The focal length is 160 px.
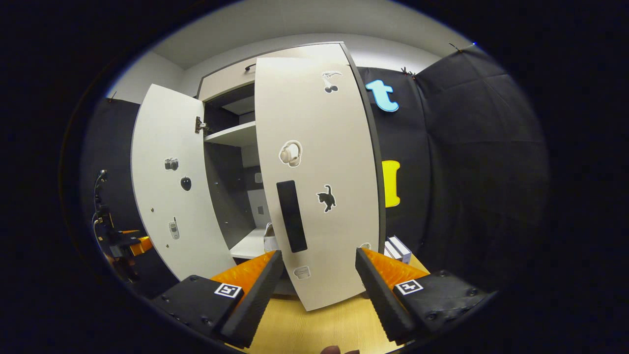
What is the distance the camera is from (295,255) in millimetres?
340

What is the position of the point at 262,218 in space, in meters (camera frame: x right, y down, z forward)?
(-0.255, 0.206, 0.709)

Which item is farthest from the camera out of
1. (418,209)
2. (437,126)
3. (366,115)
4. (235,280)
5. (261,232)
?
(418,209)

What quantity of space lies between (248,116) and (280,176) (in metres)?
0.531

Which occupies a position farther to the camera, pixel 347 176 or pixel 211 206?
pixel 211 206

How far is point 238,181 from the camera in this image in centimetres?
62.4

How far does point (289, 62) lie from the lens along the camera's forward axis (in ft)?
0.989

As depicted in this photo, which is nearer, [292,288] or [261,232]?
[292,288]

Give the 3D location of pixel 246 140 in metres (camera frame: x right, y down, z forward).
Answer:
(-0.281, -0.185, 0.583)

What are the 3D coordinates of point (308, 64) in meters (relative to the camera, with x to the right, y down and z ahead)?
(-0.019, -0.357, 0.315)

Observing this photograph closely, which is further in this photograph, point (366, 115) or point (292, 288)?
point (292, 288)

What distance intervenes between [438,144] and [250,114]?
1.120 m

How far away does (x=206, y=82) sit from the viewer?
0.362 meters

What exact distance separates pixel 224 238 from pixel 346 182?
452 millimetres

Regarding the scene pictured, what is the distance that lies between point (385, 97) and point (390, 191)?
703mm

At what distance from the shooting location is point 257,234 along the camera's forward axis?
612mm

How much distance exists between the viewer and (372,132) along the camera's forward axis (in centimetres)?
36.2

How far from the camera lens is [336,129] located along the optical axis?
342 millimetres

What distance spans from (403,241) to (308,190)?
1.025m

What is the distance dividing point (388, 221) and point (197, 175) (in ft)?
3.453

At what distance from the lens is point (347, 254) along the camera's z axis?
377 millimetres

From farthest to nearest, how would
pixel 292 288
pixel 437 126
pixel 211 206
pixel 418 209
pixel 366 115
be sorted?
pixel 418 209
pixel 437 126
pixel 292 288
pixel 211 206
pixel 366 115

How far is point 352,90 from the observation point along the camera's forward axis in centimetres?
34.6
